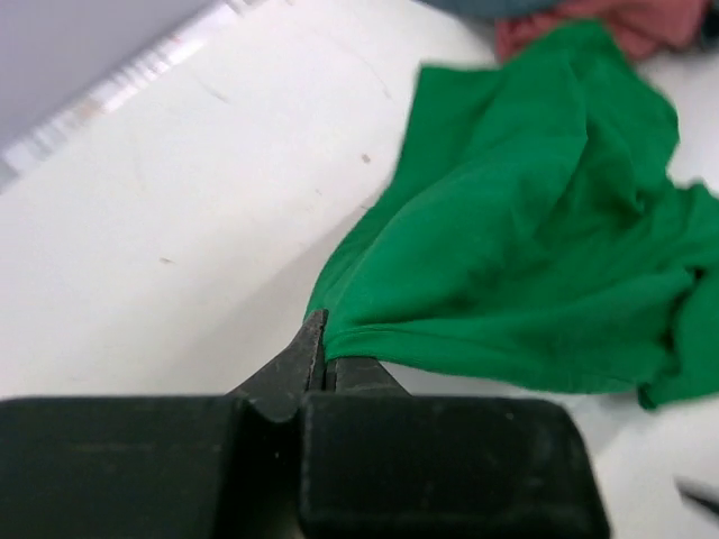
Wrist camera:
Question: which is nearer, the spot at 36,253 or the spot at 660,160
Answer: the spot at 660,160

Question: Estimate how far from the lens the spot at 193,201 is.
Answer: 414 millimetres

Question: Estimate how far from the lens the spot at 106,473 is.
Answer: 31 millimetres

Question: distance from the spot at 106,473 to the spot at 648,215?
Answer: 414 millimetres

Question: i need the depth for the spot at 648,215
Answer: 350 millimetres

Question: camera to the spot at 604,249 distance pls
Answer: 344 millimetres

